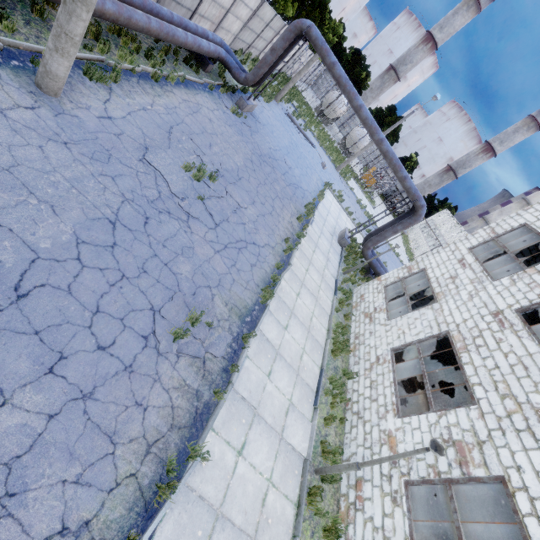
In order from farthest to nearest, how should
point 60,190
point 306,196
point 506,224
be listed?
point 306,196 > point 506,224 > point 60,190

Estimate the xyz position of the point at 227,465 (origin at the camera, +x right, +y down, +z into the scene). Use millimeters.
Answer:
(-859, 3939, 5445)

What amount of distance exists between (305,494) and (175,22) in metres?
17.3

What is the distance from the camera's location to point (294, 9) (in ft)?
89.4

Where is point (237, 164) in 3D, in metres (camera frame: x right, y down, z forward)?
(-1.47, -4.78, 12.18)

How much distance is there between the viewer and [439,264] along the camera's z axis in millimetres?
12438

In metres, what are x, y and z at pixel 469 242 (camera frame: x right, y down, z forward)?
(9.05, -1.24, 12.24)

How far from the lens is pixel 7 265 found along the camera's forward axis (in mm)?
4309

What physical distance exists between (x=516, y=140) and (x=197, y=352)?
364ft

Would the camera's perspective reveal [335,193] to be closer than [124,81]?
No

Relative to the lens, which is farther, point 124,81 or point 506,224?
point 506,224

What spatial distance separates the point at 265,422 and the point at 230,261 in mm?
4576

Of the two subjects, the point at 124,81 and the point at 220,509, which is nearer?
the point at 220,509

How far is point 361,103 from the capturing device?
13898 mm

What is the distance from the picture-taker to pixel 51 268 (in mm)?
4746

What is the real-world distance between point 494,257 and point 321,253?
7952mm

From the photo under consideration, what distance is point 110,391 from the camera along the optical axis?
4543mm

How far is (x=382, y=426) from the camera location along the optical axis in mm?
8109

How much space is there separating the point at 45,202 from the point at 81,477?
4.76 metres

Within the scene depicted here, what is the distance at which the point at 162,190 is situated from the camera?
7.76 metres

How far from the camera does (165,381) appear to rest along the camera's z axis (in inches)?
209

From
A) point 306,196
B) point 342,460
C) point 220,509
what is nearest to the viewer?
point 220,509

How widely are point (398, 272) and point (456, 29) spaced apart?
97616mm
